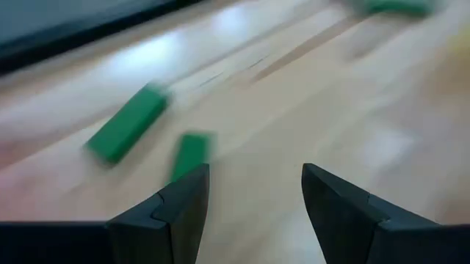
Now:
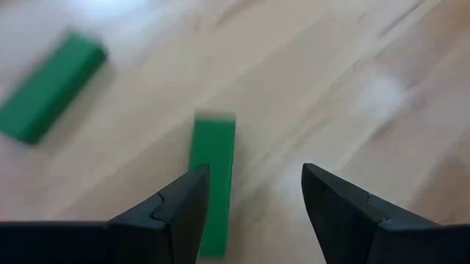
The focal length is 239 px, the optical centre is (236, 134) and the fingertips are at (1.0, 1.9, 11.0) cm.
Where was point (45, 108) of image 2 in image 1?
[127, 138]
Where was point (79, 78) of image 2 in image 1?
[149, 119]
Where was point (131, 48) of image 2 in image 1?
[189, 99]
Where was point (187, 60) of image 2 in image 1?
[230, 109]
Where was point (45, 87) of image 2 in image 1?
[128, 123]
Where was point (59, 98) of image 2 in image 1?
[136, 132]
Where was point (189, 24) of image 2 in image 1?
[234, 81]
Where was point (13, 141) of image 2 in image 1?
[101, 160]
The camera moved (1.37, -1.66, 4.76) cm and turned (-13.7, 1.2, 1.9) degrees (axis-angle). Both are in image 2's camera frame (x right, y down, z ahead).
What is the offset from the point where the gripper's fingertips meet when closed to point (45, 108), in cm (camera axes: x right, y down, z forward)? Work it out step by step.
In image 1: (127, 138)
Lens distortion: small
Corrected for the turn = (127, 138) rotated by (13.7, -1.2, -1.9) degrees = (117, 84)
Disparity in x = 117 - 45 = 72 px
Pixels from centre = 117 - 236 = -119 px
Depth = (focal length × move right - pixels from centre × move ahead) / disparity = (239 × 1.37 - (-119) × 4.76) / 72 = (327.43 - (-566.44)) / 72 = 893.87 / 72 = 12.4 cm
Right of the camera ≈ -10.1 cm
Down from the camera ≈ -1.3 cm
From the fingertips = (right, down, depth) - fingertips = (-10.1, -1.3, 12.4) - (1.0, 1.9, 11.0) = (-11.1, -3.2, 1.4) cm
Between the fingers? no
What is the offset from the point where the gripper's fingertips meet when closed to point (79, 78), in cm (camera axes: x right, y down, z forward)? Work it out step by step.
In image 1: (149, 119)
Lens distortion: small
Corrected for the turn = (149, 119) rotated by (13.7, -1.2, -1.9) degrees = (138, 62)
Disparity in x = 138 - 79 = 59 px
Pixels from centre = 138 - 236 = -98 px
Depth = (focal length × move right - pixels from centre × move ahead) / disparity = (239 × 1.37 - (-98) × 4.76) / 59 = (327.43 - (-466.48)) / 59 = 793.91 / 59 = 13.5 cm
Right of the camera = (x - centre x) × depth / focal length = (79 - 236) × 13.5 / 239 = -8.9 cm
Down from the camera = (y - centre y) × depth / focal length = (78 - 134) × 13.5 / 239 = -3.2 cm
From the fingertips = (right, down, depth) - fingertips = (-8.9, -3.2, 13.5) - (1.0, 1.9, 11.0) = (-9.9, -5.1, 2.5) cm
Between the fingers? no
